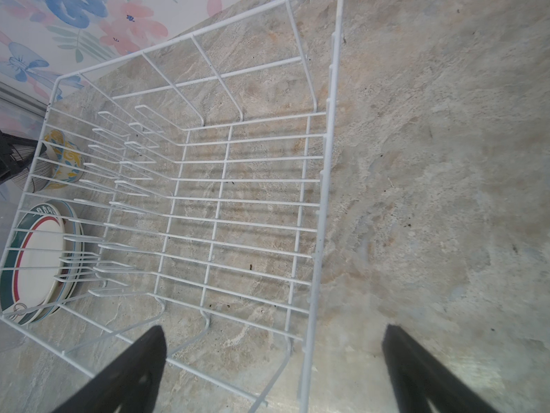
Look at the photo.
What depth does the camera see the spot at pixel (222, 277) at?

Roughly 302 millimeters from the viewpoint.

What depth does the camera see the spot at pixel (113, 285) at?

Roughly 385 millimeters from the viewpoint.

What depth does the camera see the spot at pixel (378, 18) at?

Roughly 289 millimeters from the viewpoint.

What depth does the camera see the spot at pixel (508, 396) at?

Roughly 179 millimeters from the viewpoint.

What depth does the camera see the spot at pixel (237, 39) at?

Roughly 389 millimeters from the viewpoint.

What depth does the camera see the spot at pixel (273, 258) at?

Roughly 279 millimeters from the viewpoint.

